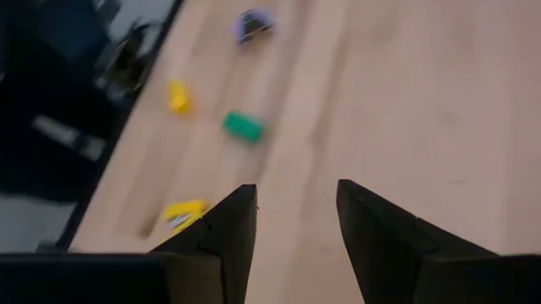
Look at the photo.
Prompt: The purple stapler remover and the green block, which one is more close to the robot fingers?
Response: the green block

